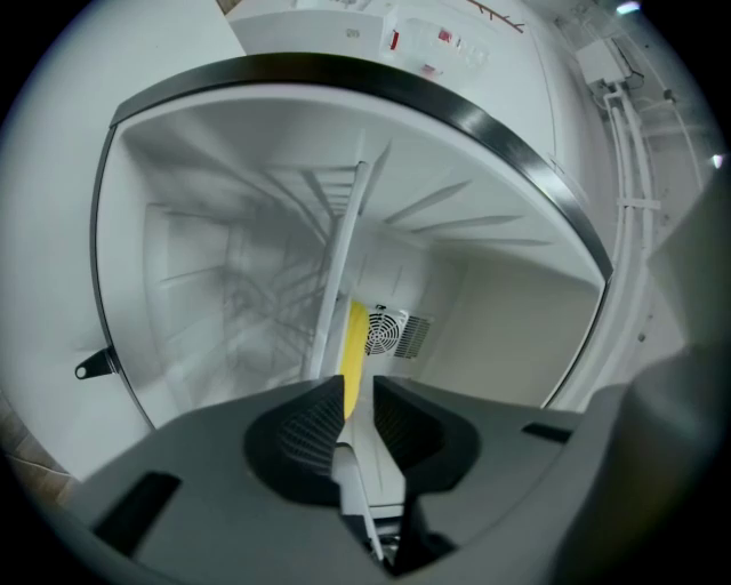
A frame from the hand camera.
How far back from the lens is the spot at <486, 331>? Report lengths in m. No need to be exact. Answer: 0.22
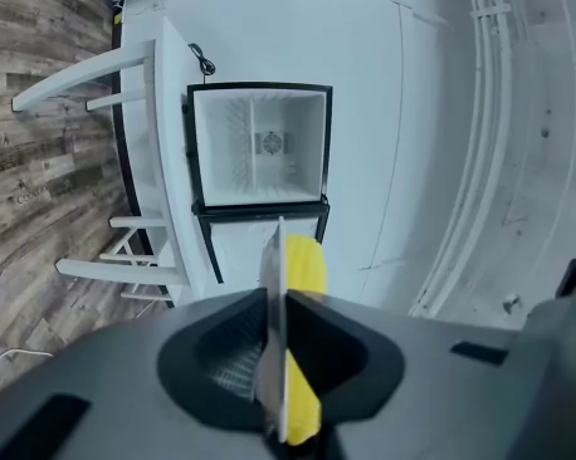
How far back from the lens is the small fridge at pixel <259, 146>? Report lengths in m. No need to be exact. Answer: 0.74
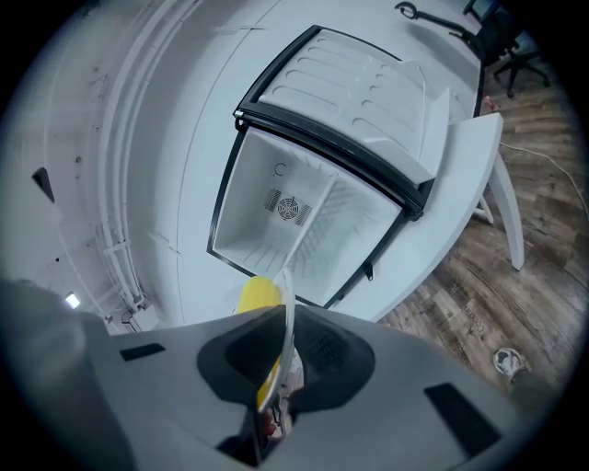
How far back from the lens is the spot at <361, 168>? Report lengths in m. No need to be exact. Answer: 0.24
